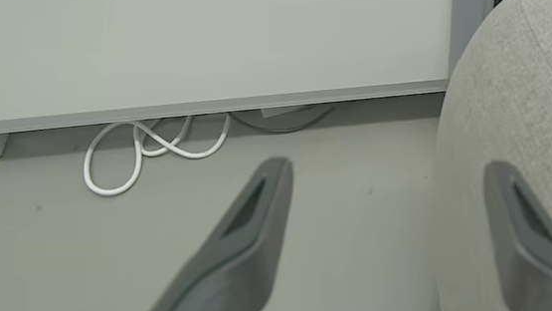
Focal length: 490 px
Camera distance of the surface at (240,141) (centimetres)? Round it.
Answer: 75
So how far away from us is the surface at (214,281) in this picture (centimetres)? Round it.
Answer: 8
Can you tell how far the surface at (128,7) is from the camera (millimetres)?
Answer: 610
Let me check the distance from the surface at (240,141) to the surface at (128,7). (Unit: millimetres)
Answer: 233
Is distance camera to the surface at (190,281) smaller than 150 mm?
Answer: Yep.
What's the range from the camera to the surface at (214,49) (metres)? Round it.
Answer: 0.64
